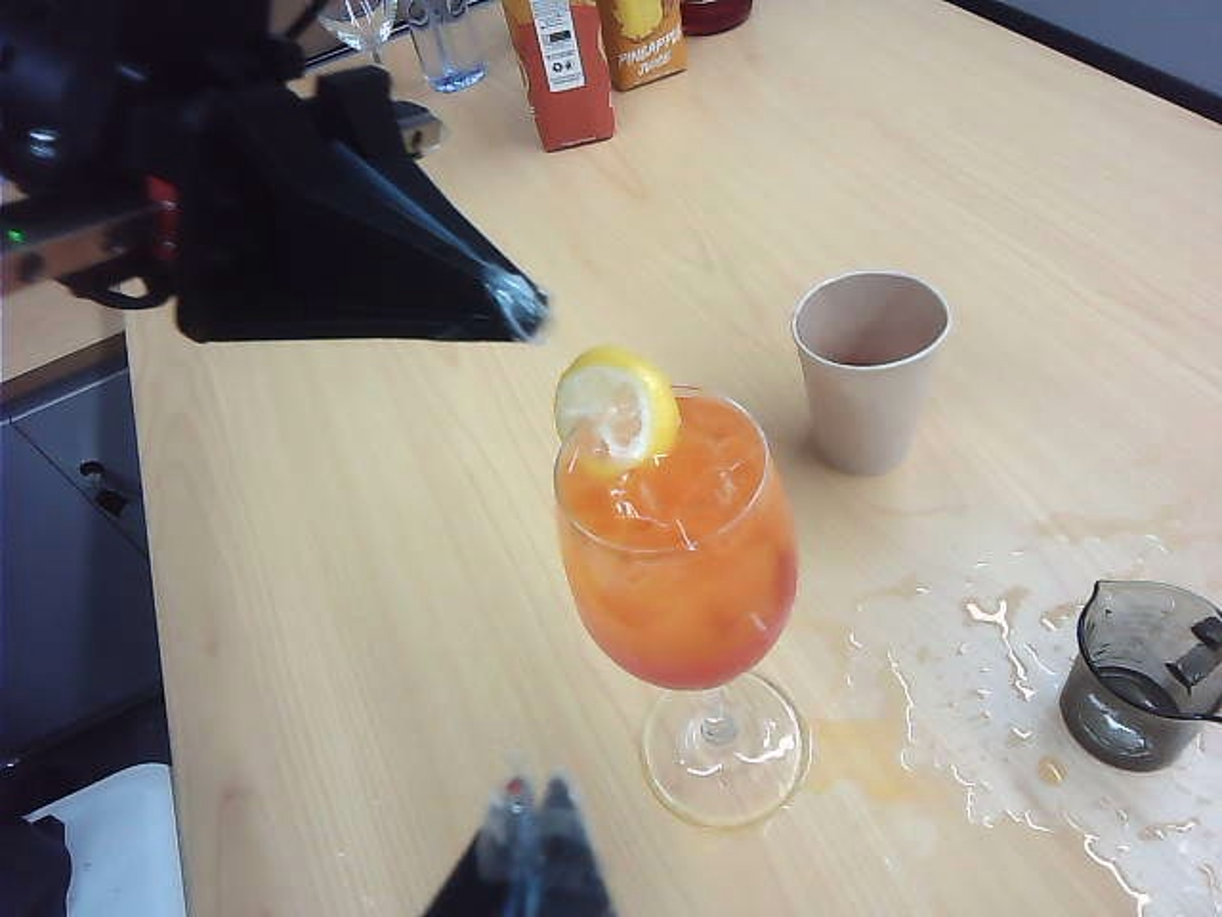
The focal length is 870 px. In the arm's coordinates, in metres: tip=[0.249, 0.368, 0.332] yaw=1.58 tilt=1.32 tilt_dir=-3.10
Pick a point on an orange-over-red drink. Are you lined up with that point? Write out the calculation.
Orange-over-red drink: pixel (676, 543)
Where the gripper would land if lowered straight down: below the image
Gap right in the image ~ 0.008 m
Gap up in the image ~ 0.110 m
Image right, in the arm's axes = (cos(yaw), sin(yaw)) = (cos(1.58), sin(1.58)) = (-0.009, 1.000)
Image up, in the arm's axes = (-sin(yaw), cos(yaw)) = (-1.000, -0.009)
Move = gap right * image right + gap up * image up = 0.008 * (-0.009, 1.000) + 0.110 * (-1.000, -0.009) = (-0.110, 0.007) m
New position = tip + move = (0.249, 0.368) + (-0.110, 0.007) = (0.139, 0.375) m
Distance to move = sqrt((-0.110)**2 + 0.007**2) = 0.110 m
Lined up (within 0.02 m)? 0.110 >= 0.02, so no
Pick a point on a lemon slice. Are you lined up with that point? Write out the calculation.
Lemon slice: pixel (613, 392)
Where the gripper would land if lowered straight down: below the image
Gap right in the image ~ -0.009 m
Gap up in the image ~ 0.163 m
Image right, in the arm's axes = (cos(yaw), sin(yaw)) = (cos(1.58), sin(1.58)) = (-0.009, 1.000)
Image up, in the arm's axes = (-sin(yaw), cos(yaw)) = (-1.000, -0.009)
Move = gap right * image right + gap up * image up = -0.009 * (-0.009, 1.000) + 0.163 * (-1.000, -0.009) = (-0.163, -0.010) m
New position = tip + move = (0.249, 0.368) + (-0.163, -0.010) = (0.086, 0.358) m
Distance to move = sqrt((-0.163)**2 + (-0.010)**2) = 0.163 m
Lined up (within 0.02 m)? 0.163 >= 0.02, so no
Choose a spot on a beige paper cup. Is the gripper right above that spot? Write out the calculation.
Beige paper cup: pixel (871, 329)
Where the gripper would land if lowered straight down: below the image
Gap right in the image ~ 0.108 m
Gap up in the image ~ 0.343 m
Image right, in the arm's axes = (cos(yaw), sin(yaw)) = (cos(1.58), sin(1.58)) = (-0.009, 1.000)
Image up, in the arm's axes = (-sin(yaw), cos(yaw)) = (-1.000, -0.009)
Move = gap right * image right + gap up * image up = 0.108 * (-0.009, 1.000) + 0.343 * (-1.000, -0.009) = (-0.344, 0.105) m
New position = tip + move = (0.249, 0.368) + (-0.344, 0.105) = (-0.095, 0.473) m
Distance to move = sqrt((-0.344)**2 + 0.105**2) = 0.360 m
Lined up (within 0.02 m)? 0.360 >= 0.02, so no
